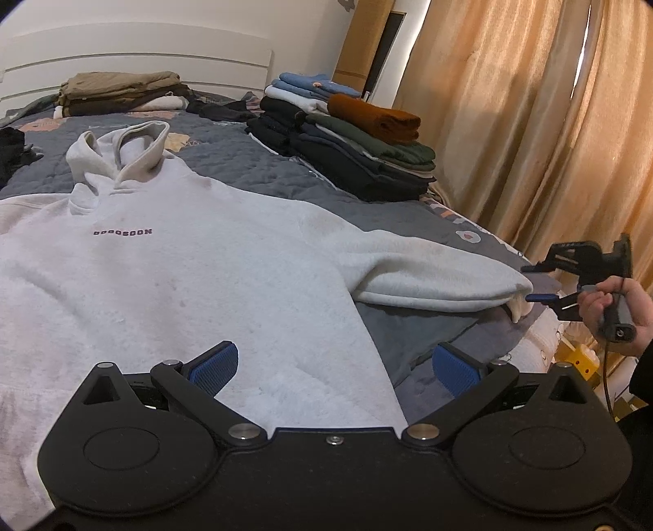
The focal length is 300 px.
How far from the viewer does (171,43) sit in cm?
114.8

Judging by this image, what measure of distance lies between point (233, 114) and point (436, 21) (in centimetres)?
129.1

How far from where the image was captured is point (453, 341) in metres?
0.380

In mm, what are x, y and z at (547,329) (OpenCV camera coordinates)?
(425, 119, 497)

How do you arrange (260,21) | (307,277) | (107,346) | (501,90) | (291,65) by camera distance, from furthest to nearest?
(291,65) → (260,21) → (501,90) → (307,277) → (107,346)

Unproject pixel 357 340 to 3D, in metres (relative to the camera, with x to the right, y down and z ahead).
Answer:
(0.020, 0.062, 0.265)

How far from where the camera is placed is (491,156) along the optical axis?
1.232 metres

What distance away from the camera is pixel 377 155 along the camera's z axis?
64.8cm

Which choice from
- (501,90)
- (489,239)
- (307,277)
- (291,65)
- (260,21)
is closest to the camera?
(307,277)

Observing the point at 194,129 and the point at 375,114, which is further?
the point at 194,129

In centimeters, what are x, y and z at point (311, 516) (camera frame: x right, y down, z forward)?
(-0.4, 4.2, 4.0)

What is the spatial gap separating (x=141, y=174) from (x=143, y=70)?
1.397 m

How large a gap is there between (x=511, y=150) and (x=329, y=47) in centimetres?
149.9

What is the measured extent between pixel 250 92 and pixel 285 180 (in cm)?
136.0

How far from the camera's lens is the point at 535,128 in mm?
978

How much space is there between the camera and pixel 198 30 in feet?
3.919

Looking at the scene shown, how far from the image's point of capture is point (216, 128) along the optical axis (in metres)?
1.004

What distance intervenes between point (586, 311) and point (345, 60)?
2.093m

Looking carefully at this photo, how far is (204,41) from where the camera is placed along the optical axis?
49.67 inches

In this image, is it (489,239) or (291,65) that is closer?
(489,239)

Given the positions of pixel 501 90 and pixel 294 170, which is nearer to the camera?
pixel 294 170

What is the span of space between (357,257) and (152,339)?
0.257 m

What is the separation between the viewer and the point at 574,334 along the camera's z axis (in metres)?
1.101
